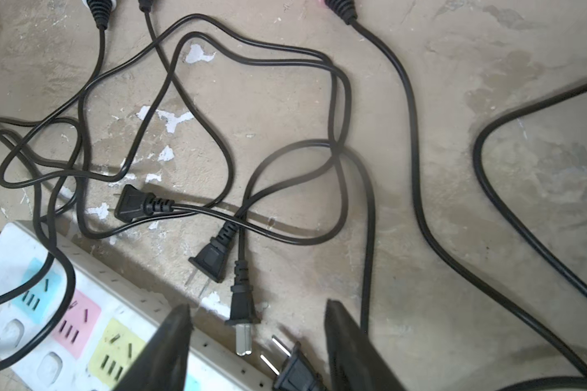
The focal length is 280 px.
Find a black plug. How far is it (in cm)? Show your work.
Location: (299, 381)
Edges: (274, 390), (311, 366)
Apparent size = sqrt((311 - 274)^2 + (390 - 366)^2) = 44 px
Actual size ≈ 2.7 cm
Distance = focal length * actual size / apparent size = 280 * 2.7 / 44 = 17.2 cm
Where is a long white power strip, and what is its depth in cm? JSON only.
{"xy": [71, 371], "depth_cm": 18.6}
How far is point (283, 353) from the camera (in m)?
0.188
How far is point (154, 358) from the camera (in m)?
0.069
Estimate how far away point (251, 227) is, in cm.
20.1
